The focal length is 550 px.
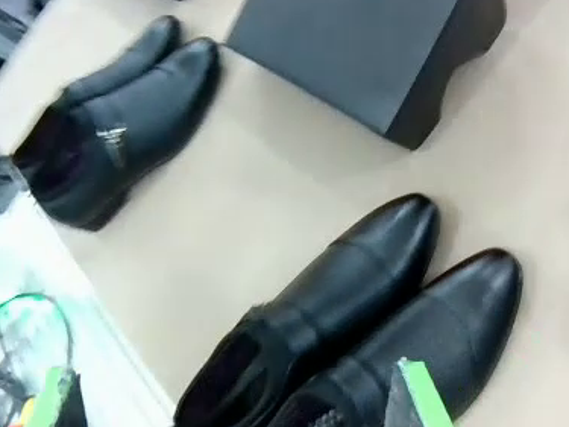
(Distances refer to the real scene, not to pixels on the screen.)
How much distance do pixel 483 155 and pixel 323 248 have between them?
162 millimetres

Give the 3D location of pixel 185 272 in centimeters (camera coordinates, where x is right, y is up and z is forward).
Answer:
(-9.9, -6.0, 54.8)

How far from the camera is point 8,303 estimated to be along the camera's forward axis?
2.703 feet

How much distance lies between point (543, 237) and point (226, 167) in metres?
0.32

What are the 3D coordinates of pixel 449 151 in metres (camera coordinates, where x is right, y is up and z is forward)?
(0.145, 0.054, 0.464)

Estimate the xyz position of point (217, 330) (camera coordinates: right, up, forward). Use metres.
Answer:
(-0.062, -0.110, 0.509)

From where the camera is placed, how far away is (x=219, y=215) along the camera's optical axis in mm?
553

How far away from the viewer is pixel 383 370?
0.35m

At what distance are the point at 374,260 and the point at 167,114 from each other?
0.944 ft

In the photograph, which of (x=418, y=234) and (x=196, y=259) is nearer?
(x=418, y=234)

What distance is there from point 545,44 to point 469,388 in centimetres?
30.8

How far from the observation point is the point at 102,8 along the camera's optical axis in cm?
77.6

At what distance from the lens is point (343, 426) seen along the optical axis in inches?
13.40

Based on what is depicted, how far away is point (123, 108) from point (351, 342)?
0.35 m

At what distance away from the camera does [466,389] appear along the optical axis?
366mm

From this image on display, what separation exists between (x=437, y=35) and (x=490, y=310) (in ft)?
0.69

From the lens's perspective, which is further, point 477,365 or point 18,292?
point 18,292

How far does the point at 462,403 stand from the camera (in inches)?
14.52

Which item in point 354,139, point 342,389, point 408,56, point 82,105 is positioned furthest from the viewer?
point 82,105

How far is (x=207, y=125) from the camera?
1.964ft

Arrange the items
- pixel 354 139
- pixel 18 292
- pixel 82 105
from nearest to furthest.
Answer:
pixel 354 139
pixel 82 105
pixel 18 292

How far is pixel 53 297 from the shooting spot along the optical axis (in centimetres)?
81.7

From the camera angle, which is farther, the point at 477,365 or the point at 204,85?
the point at 204,85
